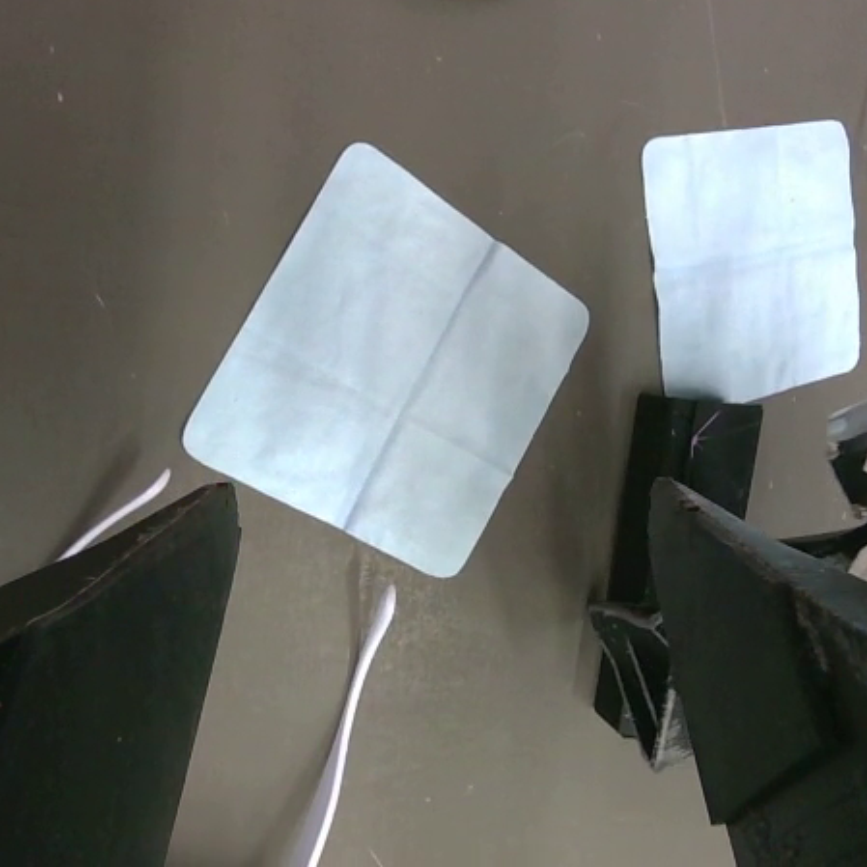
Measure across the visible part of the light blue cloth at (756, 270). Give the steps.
True size: about 13.5 cm
Edges: (743, 131), (768, 394)
Size in pixels = sqrt((768 - 743)^2 + (394 - 131)^2) = 264 px
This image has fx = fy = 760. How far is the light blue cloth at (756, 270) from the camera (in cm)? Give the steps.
Distance = focal length * true size / size in pixels = 760 * 13.5 / 264 = 38.9 cm
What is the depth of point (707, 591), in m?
0.115
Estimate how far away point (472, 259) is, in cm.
32.1
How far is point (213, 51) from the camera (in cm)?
27.0
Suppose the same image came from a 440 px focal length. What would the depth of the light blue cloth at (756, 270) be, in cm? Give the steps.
Distance = focal length * true size / size in pixels = 440 * 13.5 / 264 = 22.5 cm
